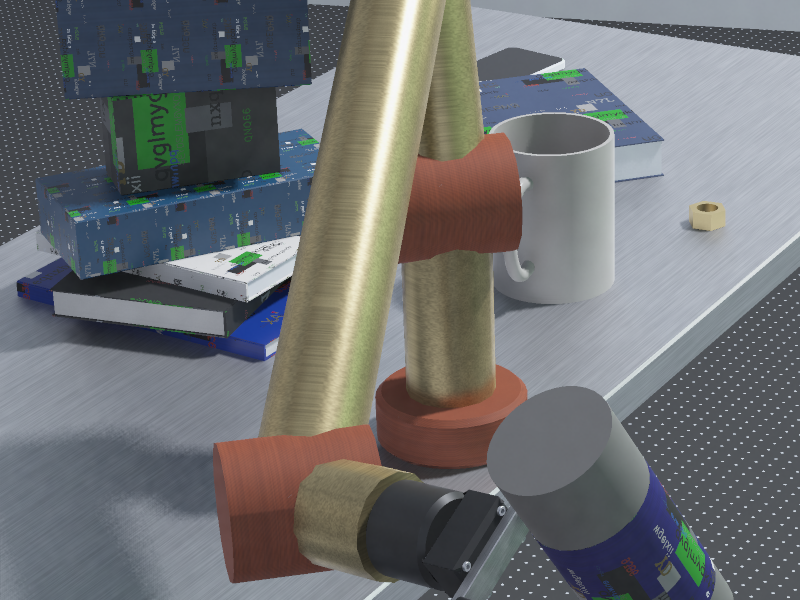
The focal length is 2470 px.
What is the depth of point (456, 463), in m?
1.561
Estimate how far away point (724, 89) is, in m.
2.201
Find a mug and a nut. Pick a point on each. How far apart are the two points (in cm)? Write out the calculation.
Mug: at (560, 209), depth: about 176.2 cm
Nut: at (707, 215), depth: about 190.2 cm
Gap in the image plane: about 12.2 cm
Depth gap = 190.2 - 176.2 = 14.0 cm
Distance = sqrt(gap in the image plane^2 + depth gap^2) = sqrt(12.2^2 + 14.0^2) = 18.6 cm
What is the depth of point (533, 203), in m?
1.763
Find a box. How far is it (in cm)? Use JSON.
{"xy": [173, 215], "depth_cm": 175.4}
